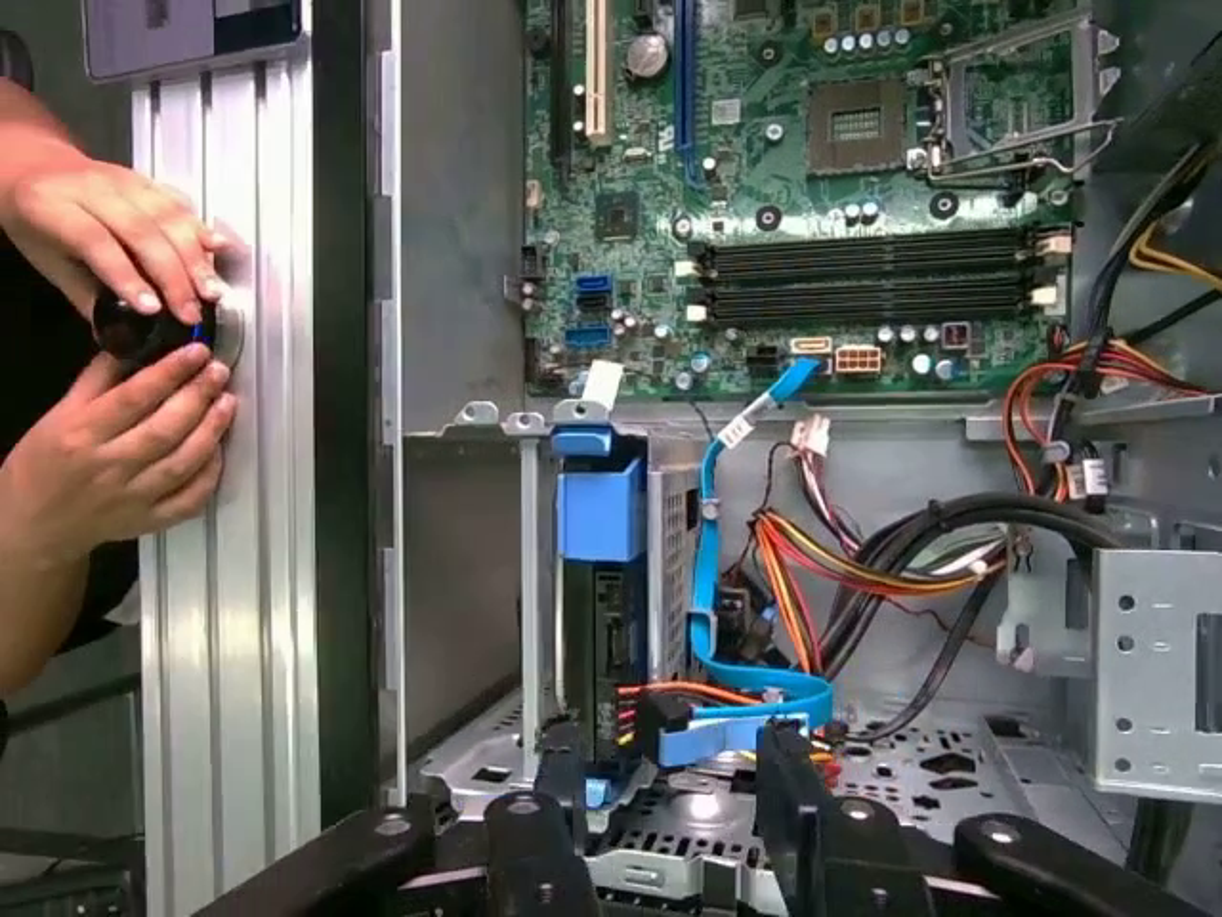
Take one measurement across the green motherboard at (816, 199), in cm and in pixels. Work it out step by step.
Actual size ≈ 24.5 cm
Edges: (526, 199), (1075, 199)
Size in pixels = 1075 - 526 = 549 px
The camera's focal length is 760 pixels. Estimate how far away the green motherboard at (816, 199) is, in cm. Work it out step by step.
Depth = focal length · actual size / size in pixels = 760 · 24.5 / 549 = 33.9 cm
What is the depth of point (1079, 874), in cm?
9.3
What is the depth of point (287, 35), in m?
0.420
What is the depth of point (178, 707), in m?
0.473
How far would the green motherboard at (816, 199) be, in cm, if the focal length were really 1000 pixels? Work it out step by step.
Depth = focal length · actual size / size in pixels = 1000 · 24.5 / 549 = 44.6 cm
